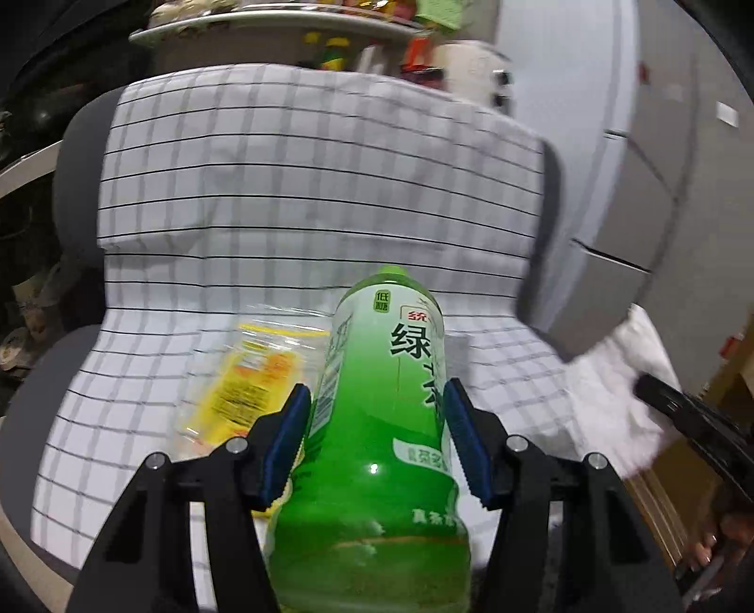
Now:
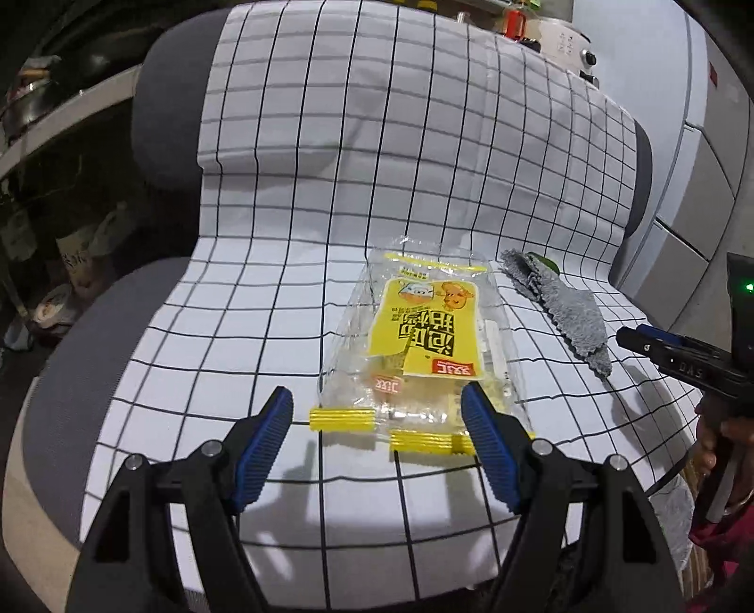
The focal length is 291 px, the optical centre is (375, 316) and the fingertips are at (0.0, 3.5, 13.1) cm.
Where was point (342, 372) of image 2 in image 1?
[181, 435]
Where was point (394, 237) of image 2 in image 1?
[259, 303]
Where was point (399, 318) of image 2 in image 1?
[223, 392]
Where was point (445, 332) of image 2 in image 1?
[253, 406]
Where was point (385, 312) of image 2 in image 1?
[218, 385]
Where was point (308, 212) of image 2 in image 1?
[186, 286]
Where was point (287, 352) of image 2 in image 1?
[155, 416]
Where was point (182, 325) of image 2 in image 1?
[92, 390]
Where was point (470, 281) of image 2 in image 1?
[298, 352]
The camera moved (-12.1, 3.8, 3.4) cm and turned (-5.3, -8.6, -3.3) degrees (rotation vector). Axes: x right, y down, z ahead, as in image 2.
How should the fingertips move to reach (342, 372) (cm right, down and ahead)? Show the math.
Same point in image 1: (181, 435)
Lens distortion: too large to triangulate
Depth by eye ≈ 18.3 cm
Right of the camera = (x - centre x) · depth / focal length = (342 - 375) · 18.3 / 291 = -2.1 cm
Down from the camera = (y - centre y) · depth / focal length = (372 - 316) · 18.3 / 291 = 3.5 cm
From the fingertips = (right, down, depth) - fingertips = (-2.1, 3.5, 18.3) - (0.0, 3.5, 13.1) = (-2.1, 0.0, 5.2) cm
If I closed now, would that point be between the fingertips? no
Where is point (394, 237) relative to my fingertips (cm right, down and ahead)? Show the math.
Same point in image 1: (259, 303)
Lens distortion: too large to triangulate
Depth by eye ≈ 36.0 cm
Right of the camera ≈ 2.5 cm
Down from the camera ≈ -10.0 cm
From the fingertips = (right, down, depth) - fingertips = (2.5, -10.0, 36.0) - (0.0, 3.5, 13.1) = (2.5, -13.5, 22.9) cm
If I closed now, would that point be between the fingertips? no
